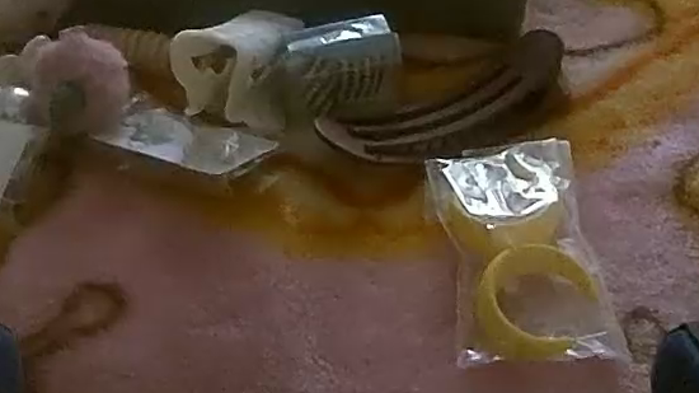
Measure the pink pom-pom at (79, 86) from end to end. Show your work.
Actual span ~ 4.0 cm
Edge pixels: (68, 29), (89, 134)
Span in pixels = sqrt((89 - 68)**2 + (134 - 29)**2) = 107 px
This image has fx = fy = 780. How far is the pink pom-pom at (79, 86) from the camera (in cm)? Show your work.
Distance = focal length * actual span / span in pixels = 780 * 4.0 / 107 = 29.2 cm
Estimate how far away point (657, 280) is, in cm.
23.5
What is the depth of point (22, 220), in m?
0.267
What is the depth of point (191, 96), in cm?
28.4
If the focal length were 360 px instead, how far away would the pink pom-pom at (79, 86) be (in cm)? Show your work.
Distance = focal length * actual span / span in pixels = 360 * 4.0 / 107 = 13.5 cm
